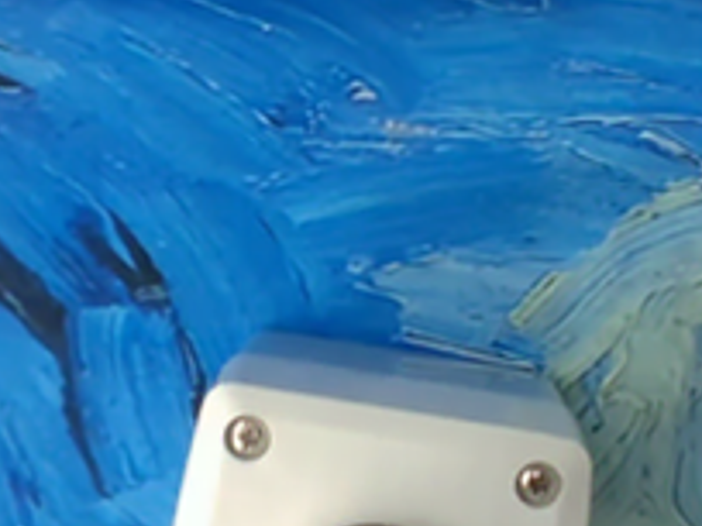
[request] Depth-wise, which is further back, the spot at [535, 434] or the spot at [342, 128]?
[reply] the spot at [342, 128]
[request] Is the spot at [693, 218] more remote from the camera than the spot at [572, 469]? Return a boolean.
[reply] true
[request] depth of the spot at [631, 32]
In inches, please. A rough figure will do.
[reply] 13 in
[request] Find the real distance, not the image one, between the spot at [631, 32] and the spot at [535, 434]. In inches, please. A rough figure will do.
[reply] 4 in
